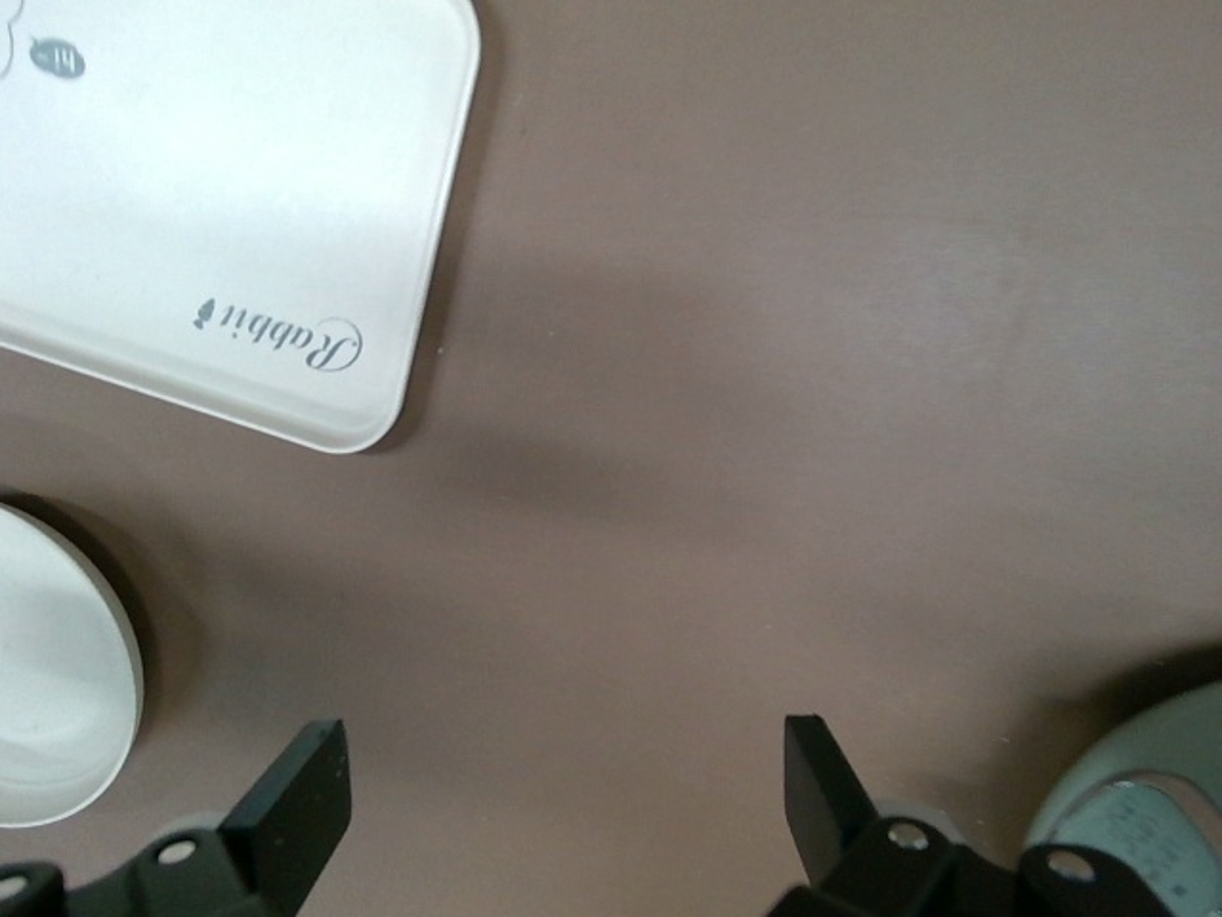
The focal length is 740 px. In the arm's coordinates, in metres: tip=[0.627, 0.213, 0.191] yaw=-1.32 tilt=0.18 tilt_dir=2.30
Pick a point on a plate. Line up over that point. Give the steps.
Plate: pixel (69, 654)
Where the gripper would land: (654, 506)
Gap right in the picture ≈ -0.329 m
Gap up in the picture ≈ -0.093 m
Picture right, in the arm's axes = (cos(yaw), sin(yaw)) = (cos(-1.32), sin(-1.32)) = (0.248, -0.969)
Picture up, in the arm's axes = (-sin(yaw), cos(yaw)) = (0.969, 0.248)
Move = gap right × picture right + gap up × picture up = -0.329 × (0.248, -0.969) + (-0.093) × (0.969, 0.248) = (-0.172, 0.296) m
Target = tip + move = (0.627, 0.213) + (-0.172, 0.296) = (0.455, 0.509) m
Length of the move = √((-0.172)² + 0.296²) = 0.342 m
Lined up before moving (within 0.02 m)? 0.342 ≥ 0.02, so no
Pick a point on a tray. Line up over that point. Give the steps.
Tray: pixel (226, 170)
Where the gripper would land: (654, 506)
Gap right in the picture ≈ -0.202 m
Gap up in the picture ≈ 0.159 m
Picture right, in the arm's axes = (cos(yaw), sin(yaw)) = (cos(-1.32), sin(-1.32)) = (0.248, -0.969)
Picture up, in the arm's axes = (-sin(yaw), cos(yaw)) = (0.969, 0.248)
Move = gap right × picture right + gap up × picture up = -0.202 × (0.248, -0.969) + 0.159 × (0.969, 0.248) = (0.104, 0.235) m
Target = tip + move = (0.627, 0.213) + (0.104, 0.235) = (0.731, 0.448) m
Length of the move = √(0.104² + 0.235²) = 0.257 m
Lined up before moving (within 0.02 m)? 0.257 ≥ 0.02, so no
